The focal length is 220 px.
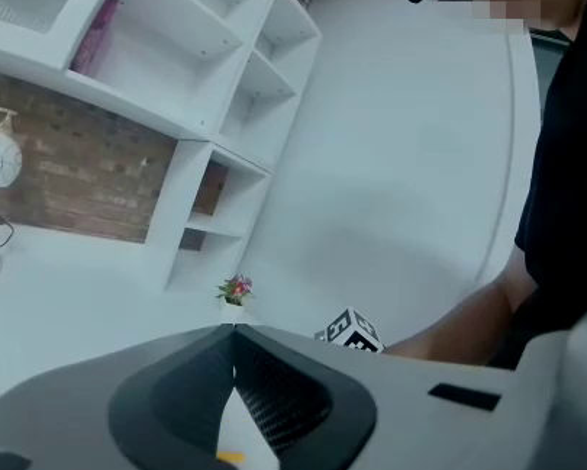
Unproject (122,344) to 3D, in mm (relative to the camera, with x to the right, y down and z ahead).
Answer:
(-356, 257, 362)

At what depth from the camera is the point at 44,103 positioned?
1.023 feet

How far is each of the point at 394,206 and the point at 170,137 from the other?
0.888 meters

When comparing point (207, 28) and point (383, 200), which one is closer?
point (207, 28)

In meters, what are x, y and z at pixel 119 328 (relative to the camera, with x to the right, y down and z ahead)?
(-0.395, 0.239, 0.395)

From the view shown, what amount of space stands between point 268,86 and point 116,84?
0.562 metres

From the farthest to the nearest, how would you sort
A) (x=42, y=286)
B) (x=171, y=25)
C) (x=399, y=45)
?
(x=399, y=45) > (x=171, y=25) > (x=42, y=286)

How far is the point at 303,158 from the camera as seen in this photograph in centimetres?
96.9

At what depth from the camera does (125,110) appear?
0.428m

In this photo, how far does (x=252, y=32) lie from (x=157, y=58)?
1.109 feet

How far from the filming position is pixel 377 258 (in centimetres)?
78.3

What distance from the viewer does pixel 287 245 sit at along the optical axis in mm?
965

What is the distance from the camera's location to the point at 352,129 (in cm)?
86.4

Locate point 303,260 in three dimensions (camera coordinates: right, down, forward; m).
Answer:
(0.043, 0.105, 0.920)

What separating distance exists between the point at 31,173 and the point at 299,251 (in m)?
1.045

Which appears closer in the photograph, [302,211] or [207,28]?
[207,28]

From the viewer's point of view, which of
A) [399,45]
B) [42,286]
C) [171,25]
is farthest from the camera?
[399,45]

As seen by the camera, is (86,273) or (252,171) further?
(252,171)

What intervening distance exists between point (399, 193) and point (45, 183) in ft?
3.989

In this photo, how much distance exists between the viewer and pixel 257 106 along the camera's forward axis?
0.867 metres

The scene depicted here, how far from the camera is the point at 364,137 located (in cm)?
84.0

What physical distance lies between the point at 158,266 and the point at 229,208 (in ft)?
1.260

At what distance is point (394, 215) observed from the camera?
0.768 m
